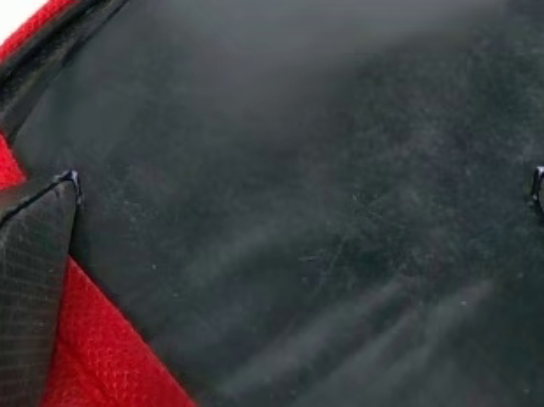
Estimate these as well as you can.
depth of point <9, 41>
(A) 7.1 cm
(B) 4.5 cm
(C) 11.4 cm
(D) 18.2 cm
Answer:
C
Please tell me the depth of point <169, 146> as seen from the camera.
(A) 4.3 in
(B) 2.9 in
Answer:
A
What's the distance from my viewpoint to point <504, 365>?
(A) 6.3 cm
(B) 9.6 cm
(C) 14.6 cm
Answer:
B
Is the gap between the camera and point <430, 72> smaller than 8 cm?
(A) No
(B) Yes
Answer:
A
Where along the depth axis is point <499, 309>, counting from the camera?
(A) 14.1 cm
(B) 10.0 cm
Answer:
B
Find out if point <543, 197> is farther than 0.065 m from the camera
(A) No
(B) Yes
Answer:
B
